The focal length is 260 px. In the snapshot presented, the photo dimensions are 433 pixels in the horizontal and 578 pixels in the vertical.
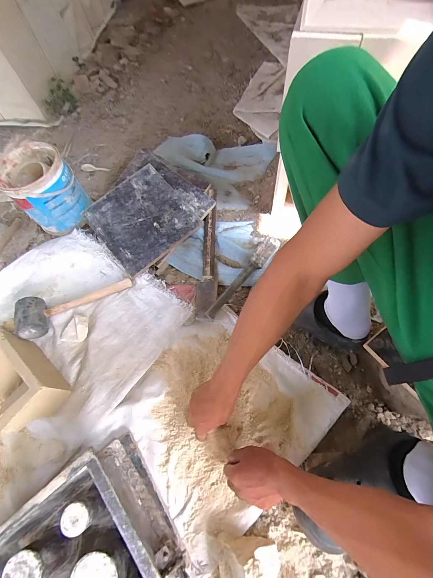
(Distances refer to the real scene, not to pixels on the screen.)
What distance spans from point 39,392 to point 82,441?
0.446 feet

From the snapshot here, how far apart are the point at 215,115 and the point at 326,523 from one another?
1.173m

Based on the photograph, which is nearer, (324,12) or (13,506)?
(324,12)

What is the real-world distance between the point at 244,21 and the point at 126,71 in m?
0.801

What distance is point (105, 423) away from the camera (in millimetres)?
561

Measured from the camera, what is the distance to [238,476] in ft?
1.409

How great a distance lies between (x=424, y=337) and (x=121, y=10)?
1.700 m

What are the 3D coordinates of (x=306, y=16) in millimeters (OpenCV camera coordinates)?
(137, -413, 398)

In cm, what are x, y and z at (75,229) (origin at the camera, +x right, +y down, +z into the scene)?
(-40.1, -16.9, 74.6)

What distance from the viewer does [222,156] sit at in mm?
874

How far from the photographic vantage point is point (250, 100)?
3.353ft

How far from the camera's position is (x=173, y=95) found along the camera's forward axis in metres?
1.041

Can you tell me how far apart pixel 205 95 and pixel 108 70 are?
408mm

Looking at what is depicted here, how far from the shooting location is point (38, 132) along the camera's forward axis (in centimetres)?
98.8

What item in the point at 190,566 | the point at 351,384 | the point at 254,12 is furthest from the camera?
the point at 254,12

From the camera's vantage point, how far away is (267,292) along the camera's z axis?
336 mm

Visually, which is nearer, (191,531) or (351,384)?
(191,531)

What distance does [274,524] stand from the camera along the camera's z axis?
470 mm

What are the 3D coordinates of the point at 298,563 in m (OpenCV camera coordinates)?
(0.139, 0.461, 0.442)

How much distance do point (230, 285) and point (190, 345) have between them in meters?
0.180

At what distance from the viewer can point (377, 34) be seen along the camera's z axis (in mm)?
387

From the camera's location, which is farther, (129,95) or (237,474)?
(129,95)

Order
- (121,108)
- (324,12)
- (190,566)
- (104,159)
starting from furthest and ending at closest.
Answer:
(121,108) > (104,159) > (190,566) > (324,12)
